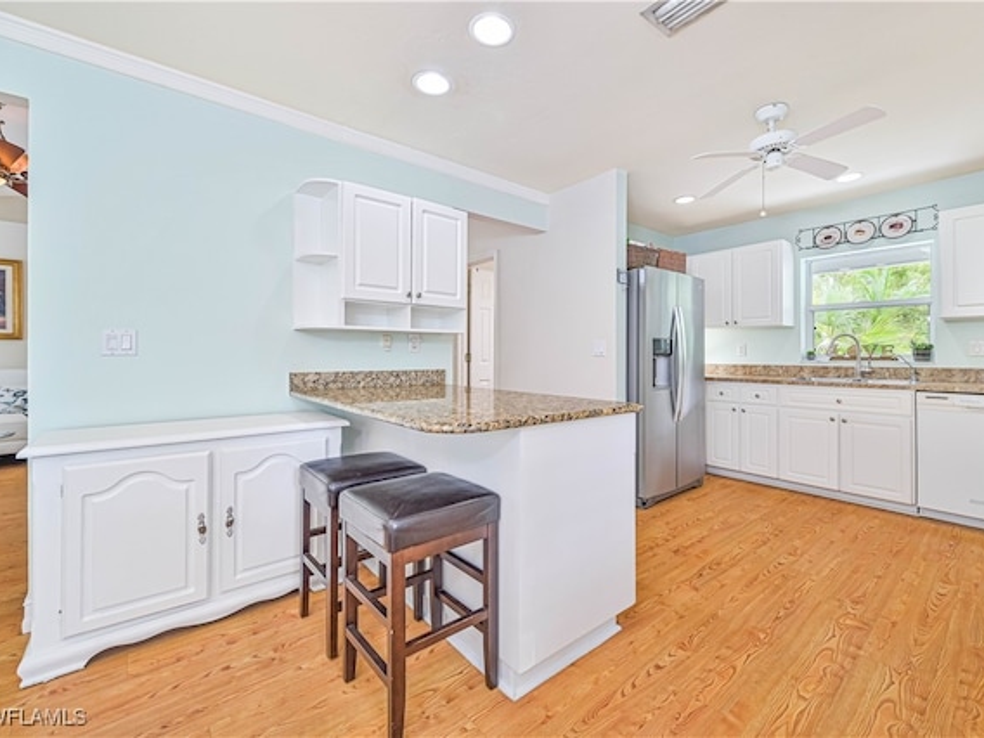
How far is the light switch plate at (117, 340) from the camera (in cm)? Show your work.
Edges: (101, 342), (137, 342)
Actual size ~ 15.8 cm
Size in pixels = 137 - 101 = 36 px
Focal length ~ 460 px
Distance = focal length * actual size / size in pixels = 460 * 15.8 / 36 = 201.9 cm
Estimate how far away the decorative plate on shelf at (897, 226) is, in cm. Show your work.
Edges: (880, 225), (913, 225)
Actual size ~ 27.2 cm
Size in pixels = 913 - 880 = 33 px
Distance = focal length * actual size / size in pixels = 460 * 27.2 / 33 = 379.2 cm
